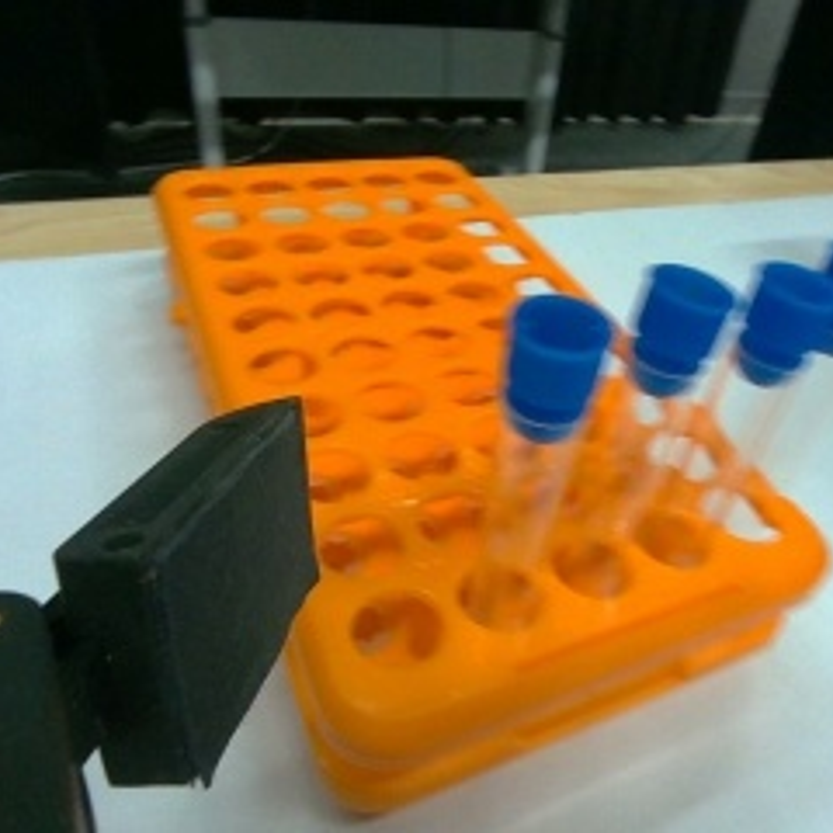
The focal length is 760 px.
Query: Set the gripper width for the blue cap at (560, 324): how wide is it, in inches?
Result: 0.5 in
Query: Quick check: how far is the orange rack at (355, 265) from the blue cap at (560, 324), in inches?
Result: 6.1 in
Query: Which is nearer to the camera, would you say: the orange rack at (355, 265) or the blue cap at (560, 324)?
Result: The blue cap
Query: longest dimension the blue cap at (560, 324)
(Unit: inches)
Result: 0.9 in
